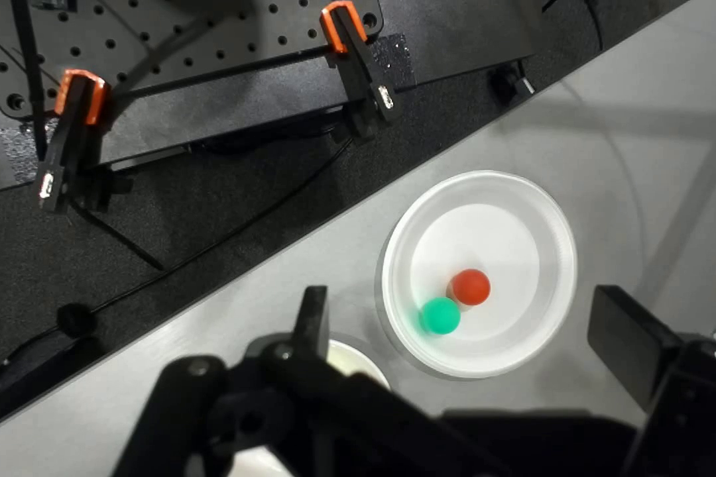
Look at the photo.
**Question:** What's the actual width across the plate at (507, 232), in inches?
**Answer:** Roughly 8.5 inches.

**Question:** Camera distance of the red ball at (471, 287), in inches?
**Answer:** Roughly 19.7 inches.

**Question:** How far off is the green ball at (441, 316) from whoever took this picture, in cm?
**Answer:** Roughly 49.6 centimetres.

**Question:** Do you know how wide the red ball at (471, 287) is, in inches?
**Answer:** Roughly 1.6 inches.

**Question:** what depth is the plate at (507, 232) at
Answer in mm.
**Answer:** Roughly 538 millimetres.

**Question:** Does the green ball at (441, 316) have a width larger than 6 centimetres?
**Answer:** No.

